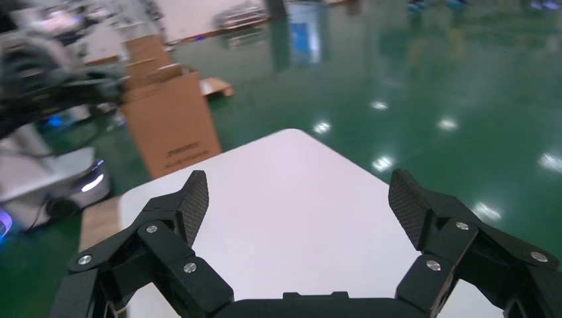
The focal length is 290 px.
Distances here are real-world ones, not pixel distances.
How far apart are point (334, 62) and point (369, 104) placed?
1316 millimetres

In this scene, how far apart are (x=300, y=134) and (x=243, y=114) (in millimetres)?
2204

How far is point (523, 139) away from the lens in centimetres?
178.4

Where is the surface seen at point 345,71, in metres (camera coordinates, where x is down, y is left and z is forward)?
(-1.067, -0.736, 3.383)

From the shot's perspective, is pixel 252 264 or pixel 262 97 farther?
pixel 262 97

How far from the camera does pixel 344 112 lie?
2.629 metres

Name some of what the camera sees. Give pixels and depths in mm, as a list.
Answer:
- tall cardboard carton (172,122): 1493 mm

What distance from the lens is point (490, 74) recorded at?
2562 mm

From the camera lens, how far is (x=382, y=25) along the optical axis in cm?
461.7

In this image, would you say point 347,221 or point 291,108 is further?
point 291,108

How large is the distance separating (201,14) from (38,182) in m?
5.529

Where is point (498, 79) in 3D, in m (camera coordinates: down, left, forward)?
(-0.713, -1.852, 2.455)

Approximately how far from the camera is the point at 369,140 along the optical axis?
218.5 cm

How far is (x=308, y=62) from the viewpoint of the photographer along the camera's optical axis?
3880mm

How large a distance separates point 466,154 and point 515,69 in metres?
1.399

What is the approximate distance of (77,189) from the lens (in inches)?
75.91

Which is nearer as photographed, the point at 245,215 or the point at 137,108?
the point at 245,215

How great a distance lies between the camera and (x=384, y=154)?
6.611 ft
